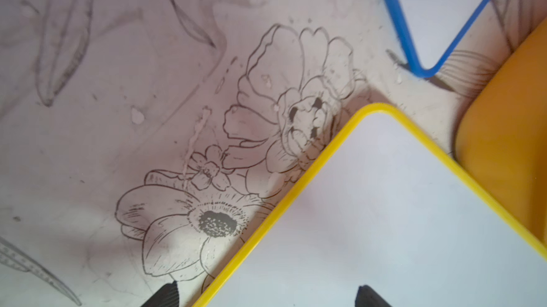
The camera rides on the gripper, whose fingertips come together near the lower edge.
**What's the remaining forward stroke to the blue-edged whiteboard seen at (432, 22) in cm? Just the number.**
12.1

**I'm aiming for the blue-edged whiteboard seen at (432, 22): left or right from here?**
right

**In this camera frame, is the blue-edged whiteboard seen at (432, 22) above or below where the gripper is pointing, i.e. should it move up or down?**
up

